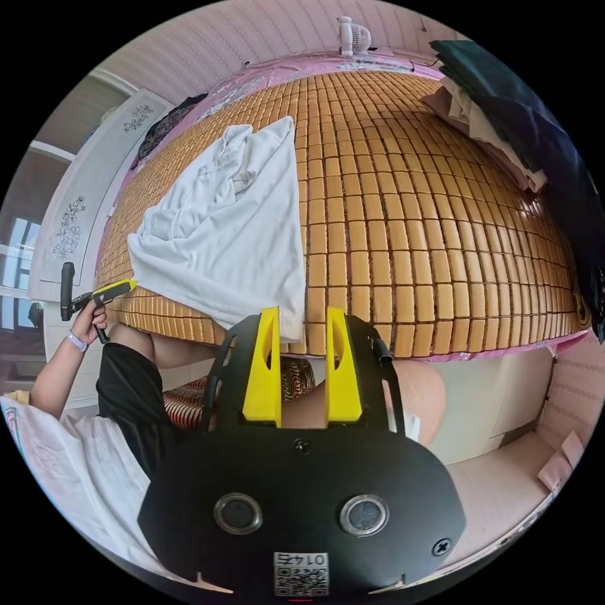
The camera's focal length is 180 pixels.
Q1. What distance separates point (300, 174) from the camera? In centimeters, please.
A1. It's about 23.2 centimeters away.

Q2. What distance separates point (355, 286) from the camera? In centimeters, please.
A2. It's about 20.4 centimeters away.

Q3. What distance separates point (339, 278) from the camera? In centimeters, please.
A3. It's about 20.8 centimeters away.

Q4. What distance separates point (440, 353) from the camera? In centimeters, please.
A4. It's about 17.7 centimeters away.

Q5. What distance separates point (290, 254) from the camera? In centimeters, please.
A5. It's about 22.3 centimeters away.

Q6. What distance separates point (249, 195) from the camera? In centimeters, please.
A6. It's about 25.1 centimeters away.

